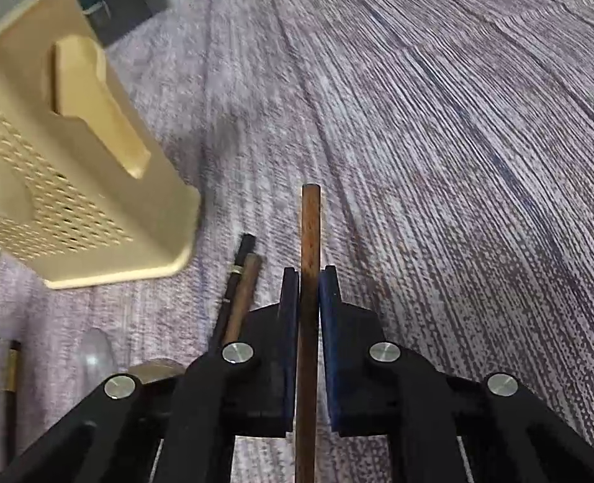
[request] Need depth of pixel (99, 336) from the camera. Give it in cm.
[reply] 19.9 centimetres
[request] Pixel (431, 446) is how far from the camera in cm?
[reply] 5.4 centimetres
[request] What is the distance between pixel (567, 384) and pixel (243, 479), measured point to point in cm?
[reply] 13.3 centimetres
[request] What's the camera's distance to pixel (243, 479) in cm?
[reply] 13.7 centimetres
